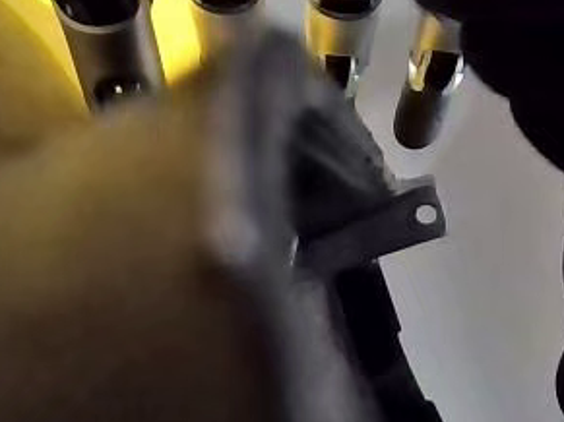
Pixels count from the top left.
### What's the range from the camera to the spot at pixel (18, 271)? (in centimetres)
Approximately 6.7 centimeters

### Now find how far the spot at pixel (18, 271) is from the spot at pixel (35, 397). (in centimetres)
Approximately 1.5 centimeters

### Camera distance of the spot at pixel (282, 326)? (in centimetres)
Approximately 6.8 centimeters

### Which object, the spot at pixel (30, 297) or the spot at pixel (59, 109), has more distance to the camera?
The spot at pixel (59, 109)

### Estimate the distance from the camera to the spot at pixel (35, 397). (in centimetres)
Approximately 5.7 centimeters

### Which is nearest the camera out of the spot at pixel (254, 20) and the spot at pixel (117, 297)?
The spot at pixel (117, 297)

